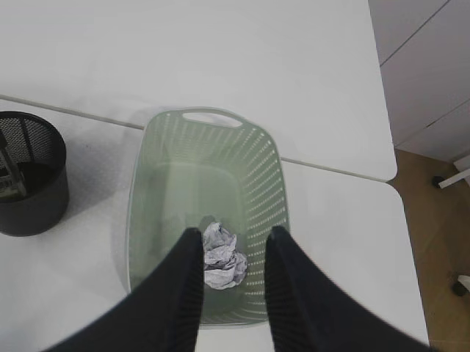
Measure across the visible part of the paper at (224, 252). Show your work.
True size ≈ 6.6 cm
Opposite edges: (223, 227), (226, 288)
Size in the image = √((226 - 223)² + (288 - 227)²) = 61 px
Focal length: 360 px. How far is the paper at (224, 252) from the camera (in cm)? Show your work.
Depth = focal length · true size / size in the image = 360 · 6.6 / 61 = 39.0 cm
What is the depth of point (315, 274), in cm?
8.7
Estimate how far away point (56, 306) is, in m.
0.34
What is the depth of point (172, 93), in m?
0.50
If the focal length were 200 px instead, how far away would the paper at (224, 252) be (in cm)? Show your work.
Depth = focal length · true size / size in the image = 200 · 6.6 / 61 = 21.6 cm
